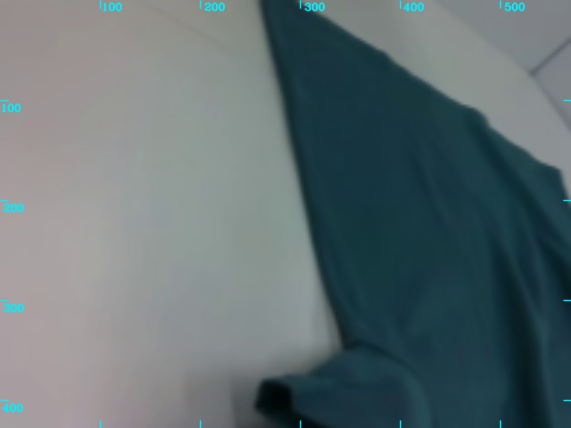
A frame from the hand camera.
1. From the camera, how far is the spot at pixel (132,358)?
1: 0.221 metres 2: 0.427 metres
1
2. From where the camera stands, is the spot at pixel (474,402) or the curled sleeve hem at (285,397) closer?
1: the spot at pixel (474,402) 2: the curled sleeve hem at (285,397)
2
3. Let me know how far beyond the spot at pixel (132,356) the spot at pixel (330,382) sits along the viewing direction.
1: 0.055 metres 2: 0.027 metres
1
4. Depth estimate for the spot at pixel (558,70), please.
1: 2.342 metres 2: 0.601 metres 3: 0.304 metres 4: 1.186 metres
4
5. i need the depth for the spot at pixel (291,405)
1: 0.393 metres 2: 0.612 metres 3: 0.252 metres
3
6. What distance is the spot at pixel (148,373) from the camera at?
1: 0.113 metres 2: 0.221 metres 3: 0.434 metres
2
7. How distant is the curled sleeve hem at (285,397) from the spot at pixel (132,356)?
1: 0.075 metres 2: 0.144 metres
1
